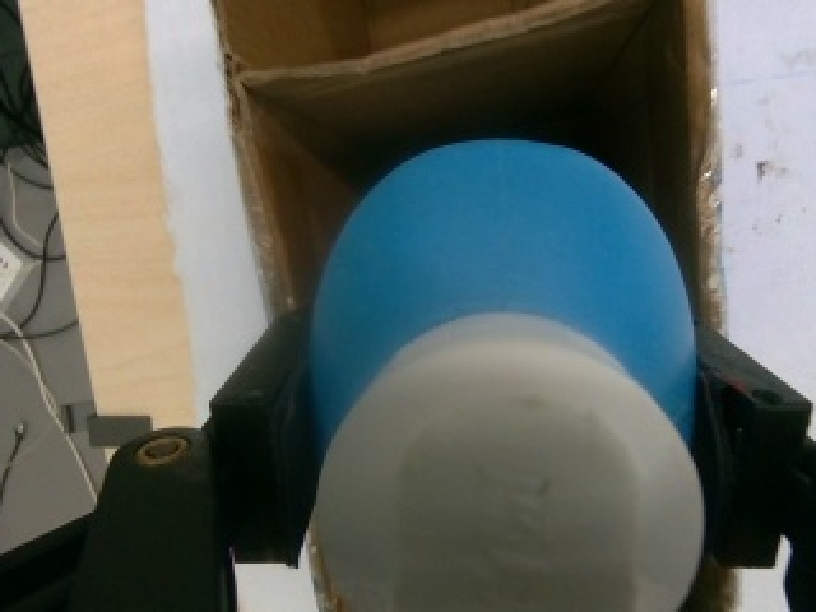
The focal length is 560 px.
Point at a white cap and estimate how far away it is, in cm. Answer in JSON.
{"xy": [508, 498], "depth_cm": 5.9}
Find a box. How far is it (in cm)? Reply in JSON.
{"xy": [373, 80], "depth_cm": 12.8}
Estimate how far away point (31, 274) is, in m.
1.105
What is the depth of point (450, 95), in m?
0.153
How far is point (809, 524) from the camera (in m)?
0.071
